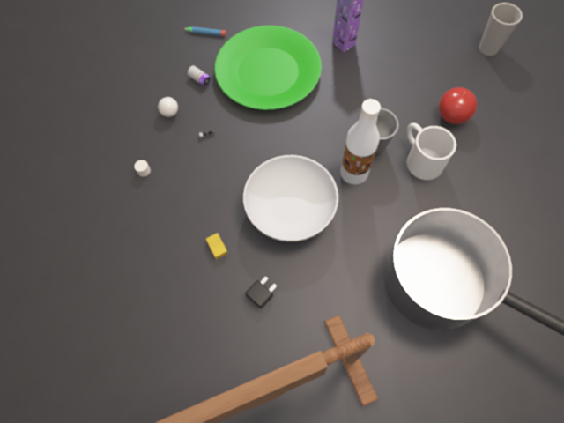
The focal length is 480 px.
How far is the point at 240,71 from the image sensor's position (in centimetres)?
114.1

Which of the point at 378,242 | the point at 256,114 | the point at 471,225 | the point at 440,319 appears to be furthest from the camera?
the point at 256,114

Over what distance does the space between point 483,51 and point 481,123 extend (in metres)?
0.208

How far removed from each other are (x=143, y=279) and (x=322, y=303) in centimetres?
35.1

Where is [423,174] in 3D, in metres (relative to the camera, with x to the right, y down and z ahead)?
(0.297, -0.077, 1.005)

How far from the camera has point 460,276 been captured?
0.928 metres

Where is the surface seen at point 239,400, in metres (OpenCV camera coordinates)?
(-0.057, 0.251, 0.636)

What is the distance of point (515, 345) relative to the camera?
87.8cm

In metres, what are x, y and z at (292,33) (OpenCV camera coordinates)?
(0.025, -0.432, 1.165)

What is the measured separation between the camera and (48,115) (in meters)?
1.100

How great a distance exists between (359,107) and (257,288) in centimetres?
48.4

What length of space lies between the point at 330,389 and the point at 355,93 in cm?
65.3

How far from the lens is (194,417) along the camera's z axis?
628mm

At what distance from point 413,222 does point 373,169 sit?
19.5 centimetres

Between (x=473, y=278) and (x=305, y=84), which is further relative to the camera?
(x=305, y=84)

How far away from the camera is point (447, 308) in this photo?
0.903 meters

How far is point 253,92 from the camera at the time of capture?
111.6 cm

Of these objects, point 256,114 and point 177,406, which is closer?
point 177,406

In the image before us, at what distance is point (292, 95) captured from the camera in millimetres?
1099

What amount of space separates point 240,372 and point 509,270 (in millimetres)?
503

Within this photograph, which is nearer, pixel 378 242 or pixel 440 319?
pixel 440 319

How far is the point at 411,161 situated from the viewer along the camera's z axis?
100.8 centimetres

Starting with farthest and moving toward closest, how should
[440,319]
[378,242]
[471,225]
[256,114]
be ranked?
[256,114], [378,242], [471,225], [440,319]
